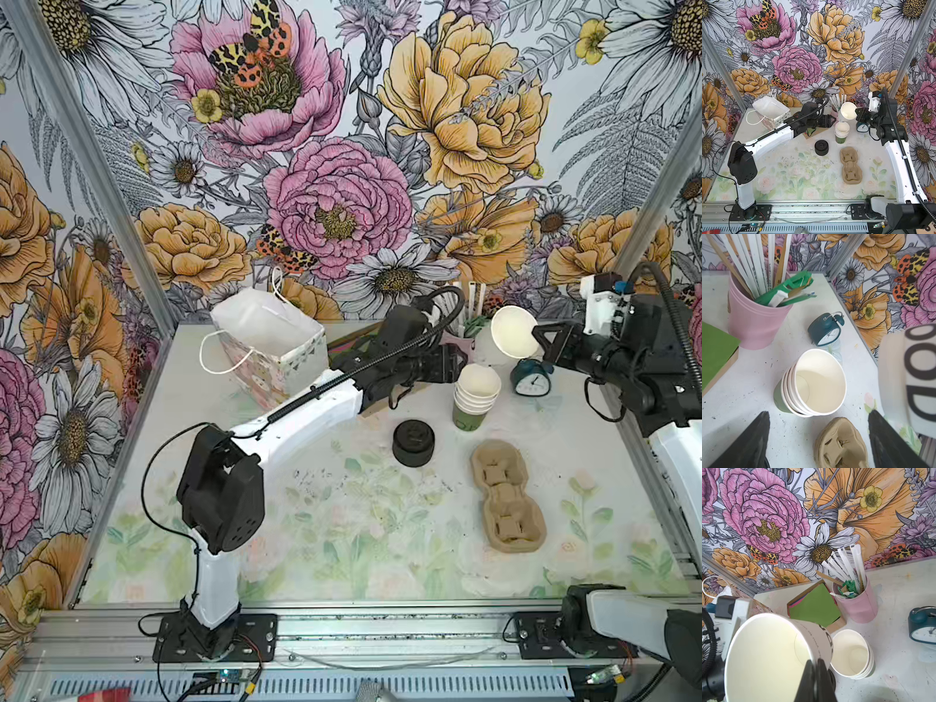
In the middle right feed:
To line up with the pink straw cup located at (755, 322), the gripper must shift left.
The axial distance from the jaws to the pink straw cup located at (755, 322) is 0.169 meters.
